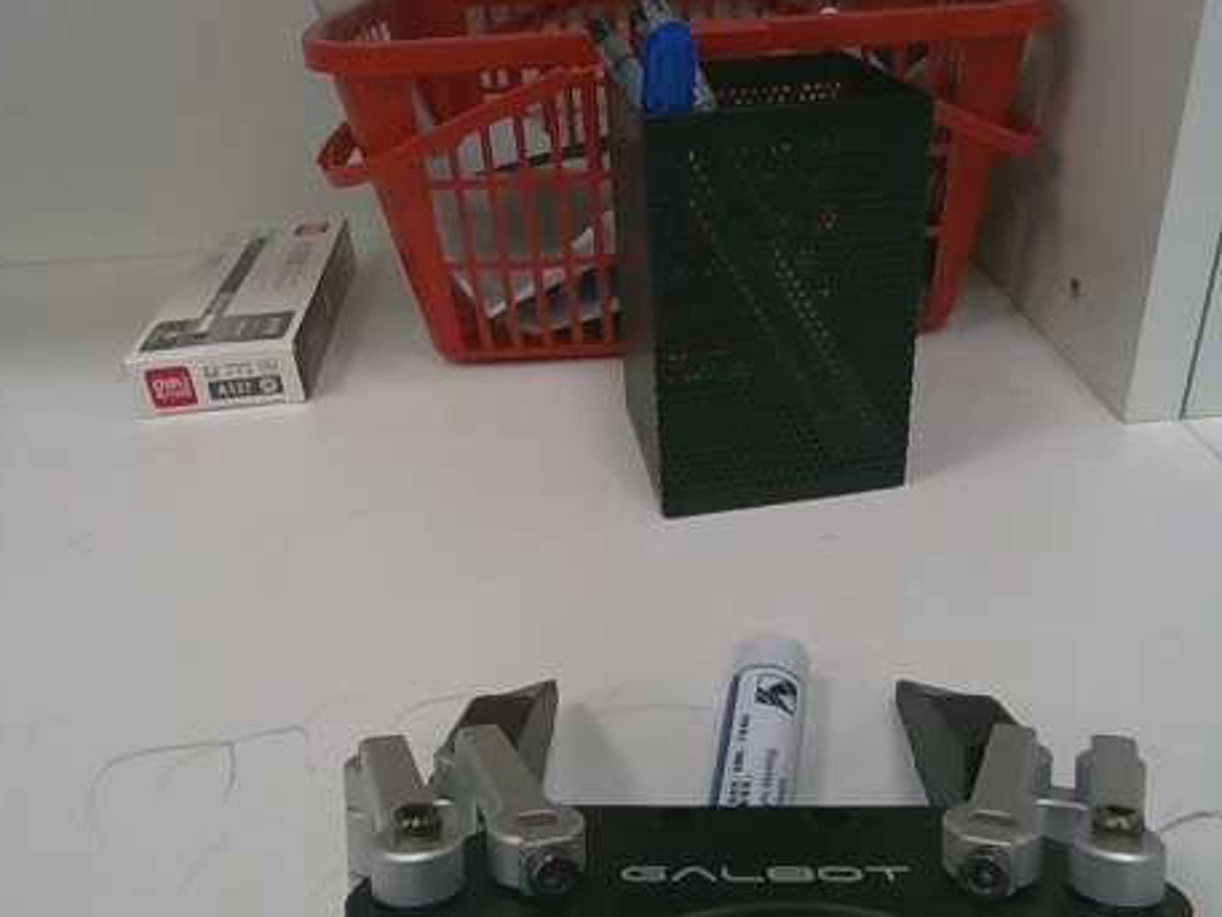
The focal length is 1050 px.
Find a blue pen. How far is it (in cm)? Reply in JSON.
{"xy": [669, 70], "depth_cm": 23.4}
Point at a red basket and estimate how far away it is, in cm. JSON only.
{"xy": [506, 124], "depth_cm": 33.0}
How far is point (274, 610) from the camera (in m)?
0.27
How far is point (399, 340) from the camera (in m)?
0.41
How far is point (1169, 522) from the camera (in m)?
0.28
